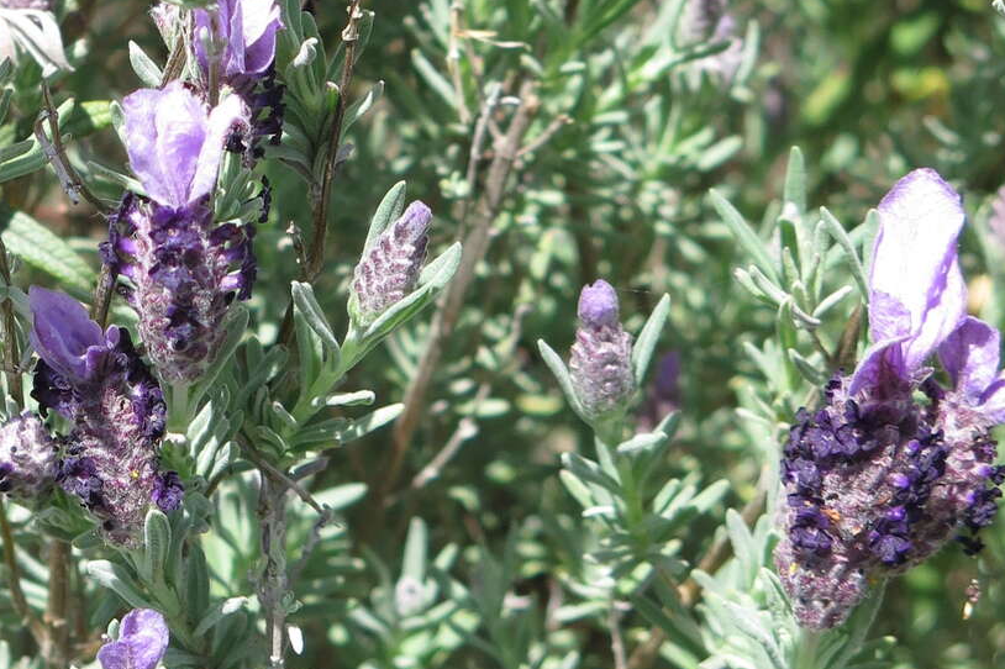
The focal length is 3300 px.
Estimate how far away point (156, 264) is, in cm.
37.8
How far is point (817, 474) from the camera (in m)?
0.403
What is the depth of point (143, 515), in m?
0.392
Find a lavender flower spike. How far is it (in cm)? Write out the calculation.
Location: (178, 227)
Edge pixels: (175, 83), (180, 382)
Span in the image = √((180 - 175)² + (382 - 83)²) = 299 px
Physical span ≈ 3.4 cm
Depth = focal length × physical span / span in the image = 3300 × 3.4 / 299 = 37.5 cm
